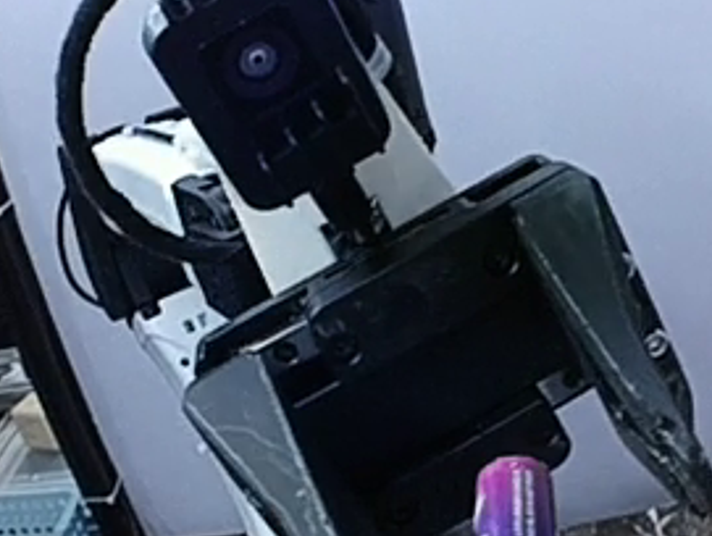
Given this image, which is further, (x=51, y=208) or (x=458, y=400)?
(x=51, y=208)

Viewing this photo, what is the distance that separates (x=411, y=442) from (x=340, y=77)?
0.09m

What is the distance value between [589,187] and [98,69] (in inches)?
22.39

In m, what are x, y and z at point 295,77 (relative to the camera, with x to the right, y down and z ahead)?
(-0.013, -0.038, 0.181)

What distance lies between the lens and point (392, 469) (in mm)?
215

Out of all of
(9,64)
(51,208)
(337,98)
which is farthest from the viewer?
(51,208)

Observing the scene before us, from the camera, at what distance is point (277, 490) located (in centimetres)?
16.4

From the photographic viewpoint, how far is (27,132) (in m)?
0.70

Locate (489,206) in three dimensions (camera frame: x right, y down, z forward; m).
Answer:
(0.030, -0.014, 0.202)

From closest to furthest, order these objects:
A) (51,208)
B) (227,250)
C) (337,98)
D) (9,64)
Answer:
(337,98) → (227,250) → (9,64) → (51,208)

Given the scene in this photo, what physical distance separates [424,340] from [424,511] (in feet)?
0.14

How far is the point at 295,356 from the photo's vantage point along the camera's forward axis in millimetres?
202

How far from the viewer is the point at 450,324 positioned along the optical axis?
20.7 centimetres

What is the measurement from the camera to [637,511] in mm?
763

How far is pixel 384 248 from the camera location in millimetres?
213

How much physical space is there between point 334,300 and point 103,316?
60.4cm

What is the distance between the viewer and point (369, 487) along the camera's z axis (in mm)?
214

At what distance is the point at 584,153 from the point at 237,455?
0.55 meters

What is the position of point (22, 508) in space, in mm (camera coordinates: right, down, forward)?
(-330, 237, 829)

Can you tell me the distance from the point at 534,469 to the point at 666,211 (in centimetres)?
61.3

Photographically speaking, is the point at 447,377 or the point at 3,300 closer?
the point at 447,377

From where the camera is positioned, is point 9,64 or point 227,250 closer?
point 227,250

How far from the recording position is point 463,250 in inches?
7.93
